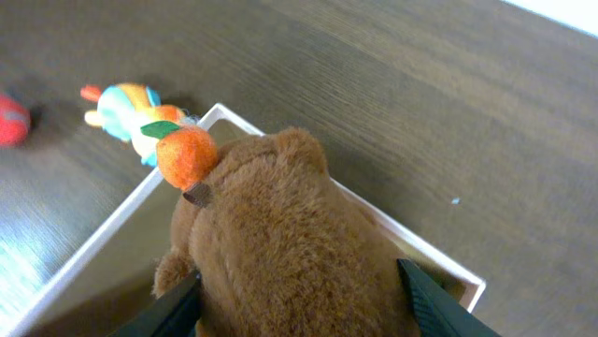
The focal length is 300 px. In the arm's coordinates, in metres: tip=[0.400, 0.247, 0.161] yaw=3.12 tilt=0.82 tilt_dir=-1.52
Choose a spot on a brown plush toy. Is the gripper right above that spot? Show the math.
Brown plush toy: at (285, 247)
Going straight down, the gripper lands at: (295, 278)
Error right in the picture ≈ -0.002 m
Error up in the picture ≈ 0.007 m
Picture right, in the arm's axes = (cos(yaw), sin(yaw)) = (cos(3.12), sin(3.12)) = (-1.000, 0.022)
Picture up, in the arm's axes = (-sin(yaw), cos(yaw)) = (-0.022, -1.000)
Move = error right × picture right + error up × picture up = -0.002 × (-1.000, 0.022) + 0.007 × (-0.022, -1.000) = (0.002, -0.007) m
New position = tip + move = (0.400, 0.247) + (0.002, -0.007) = (0.402, 0.240) m
Distance to move = √(0.002² + (-0.007)²) = 0.007 m
Lined up (within 0.02 m)? 0.007 < 0.02, so yes
